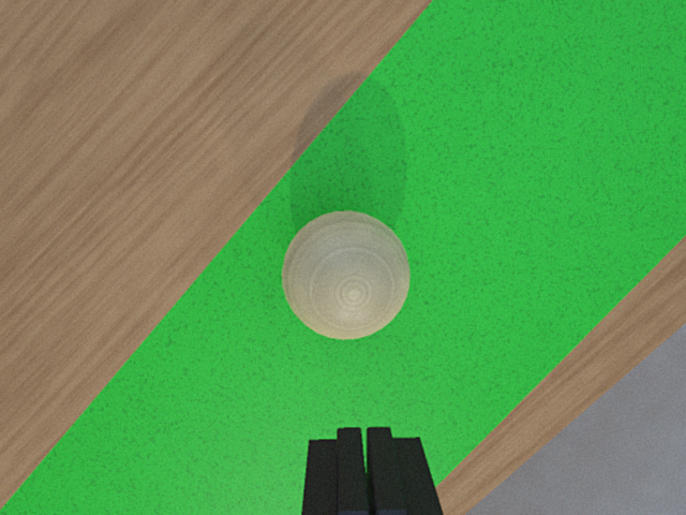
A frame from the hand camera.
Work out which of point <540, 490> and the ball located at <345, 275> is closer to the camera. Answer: ball located at <345, 275>
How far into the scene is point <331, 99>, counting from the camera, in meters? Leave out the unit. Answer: 0.222
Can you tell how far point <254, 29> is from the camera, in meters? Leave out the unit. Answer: 0.210
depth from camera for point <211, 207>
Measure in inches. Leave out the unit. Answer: 9.0
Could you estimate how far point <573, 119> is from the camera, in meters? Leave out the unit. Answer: 0.238
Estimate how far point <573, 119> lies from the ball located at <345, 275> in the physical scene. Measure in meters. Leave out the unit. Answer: 0.176
